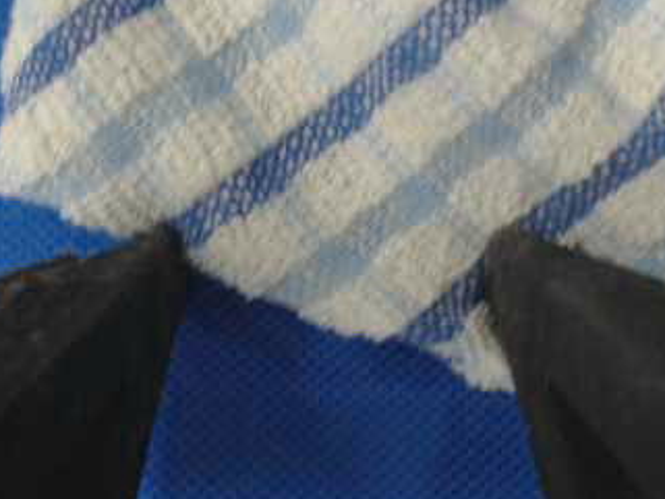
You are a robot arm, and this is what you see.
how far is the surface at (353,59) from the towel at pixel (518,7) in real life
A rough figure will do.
2 cm.
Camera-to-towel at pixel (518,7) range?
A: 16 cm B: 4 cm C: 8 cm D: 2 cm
A
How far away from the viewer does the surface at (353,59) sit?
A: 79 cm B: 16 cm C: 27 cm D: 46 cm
B
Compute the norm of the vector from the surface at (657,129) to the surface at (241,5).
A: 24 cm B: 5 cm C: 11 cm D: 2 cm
B
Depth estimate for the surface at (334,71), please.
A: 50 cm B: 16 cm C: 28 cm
B
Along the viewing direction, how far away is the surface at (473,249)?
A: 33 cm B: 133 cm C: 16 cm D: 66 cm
C
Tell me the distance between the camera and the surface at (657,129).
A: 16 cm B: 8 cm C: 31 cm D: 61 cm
A
